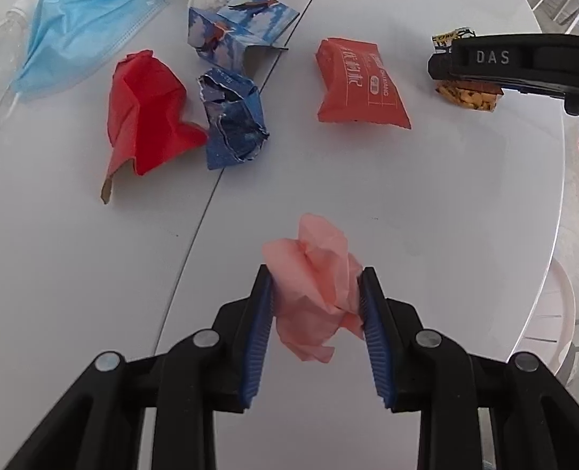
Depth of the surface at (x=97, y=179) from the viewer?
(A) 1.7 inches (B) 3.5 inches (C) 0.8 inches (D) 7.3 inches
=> D
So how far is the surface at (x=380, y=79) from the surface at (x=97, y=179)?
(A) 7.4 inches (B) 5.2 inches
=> A
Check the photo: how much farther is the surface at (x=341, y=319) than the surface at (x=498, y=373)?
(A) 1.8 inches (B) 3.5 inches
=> A
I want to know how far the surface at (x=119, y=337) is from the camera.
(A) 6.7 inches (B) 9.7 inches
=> A
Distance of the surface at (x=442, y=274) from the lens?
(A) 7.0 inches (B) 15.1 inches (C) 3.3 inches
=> A
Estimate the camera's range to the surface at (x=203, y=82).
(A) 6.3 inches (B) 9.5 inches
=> A
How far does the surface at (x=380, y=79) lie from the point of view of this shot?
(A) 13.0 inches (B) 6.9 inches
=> B
